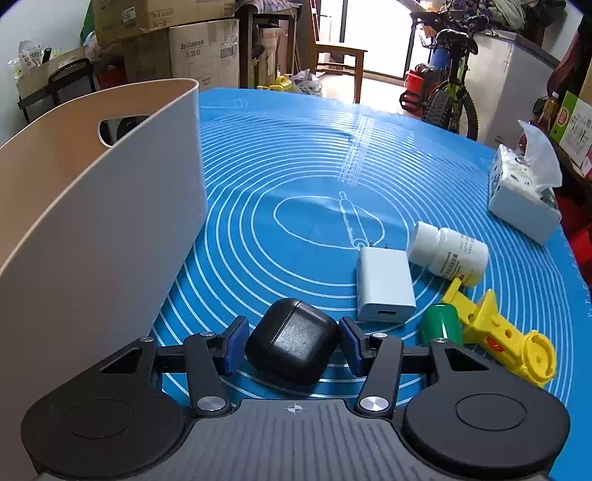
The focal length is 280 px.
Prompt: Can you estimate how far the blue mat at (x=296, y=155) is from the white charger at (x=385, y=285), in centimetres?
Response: ~19.5 cm

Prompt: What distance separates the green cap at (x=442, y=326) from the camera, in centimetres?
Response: Roughly 14.3 cm.

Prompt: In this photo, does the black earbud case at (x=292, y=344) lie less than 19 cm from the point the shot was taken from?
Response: Yes.

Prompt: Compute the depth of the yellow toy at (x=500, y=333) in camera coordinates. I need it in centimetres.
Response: Estimated at 14.1 cm.

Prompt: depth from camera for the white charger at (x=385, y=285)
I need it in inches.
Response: Estimated at 6.3 in.

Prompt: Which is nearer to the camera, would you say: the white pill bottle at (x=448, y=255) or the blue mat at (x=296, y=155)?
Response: Should be the white pill bottle.

